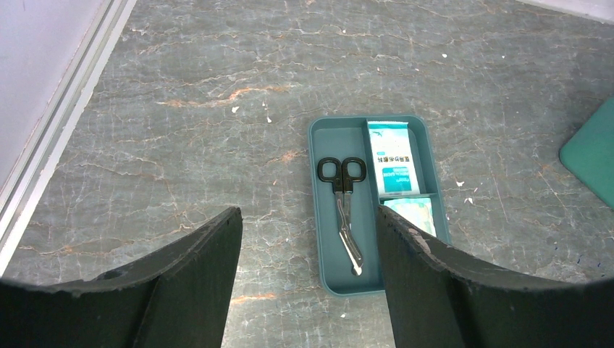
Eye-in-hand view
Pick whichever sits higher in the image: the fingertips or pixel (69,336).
the fingertips

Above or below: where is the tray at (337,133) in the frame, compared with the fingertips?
above

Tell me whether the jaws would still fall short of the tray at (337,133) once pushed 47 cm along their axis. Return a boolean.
false

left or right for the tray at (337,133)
right

